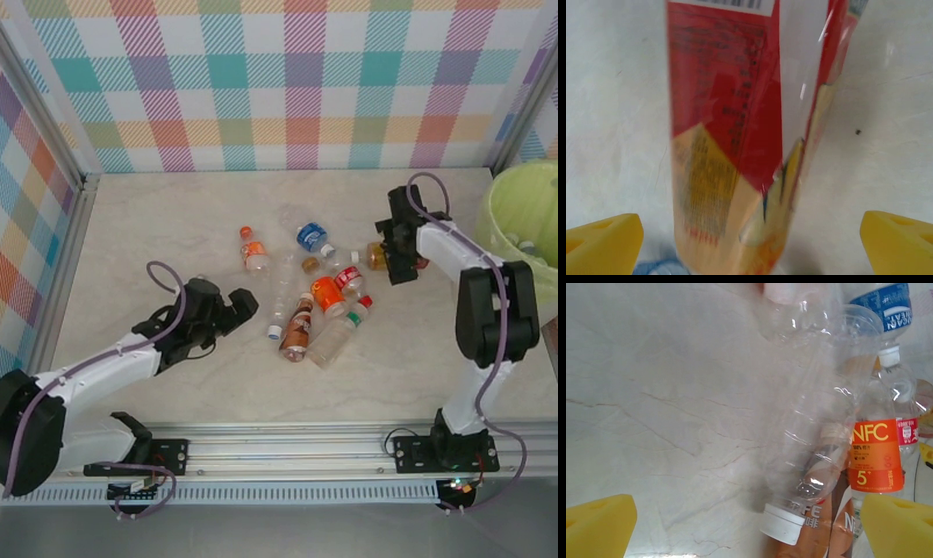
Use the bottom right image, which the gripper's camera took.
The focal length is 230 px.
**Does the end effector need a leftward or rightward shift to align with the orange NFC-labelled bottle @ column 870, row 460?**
right

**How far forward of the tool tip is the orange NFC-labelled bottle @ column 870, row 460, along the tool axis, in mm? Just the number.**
123

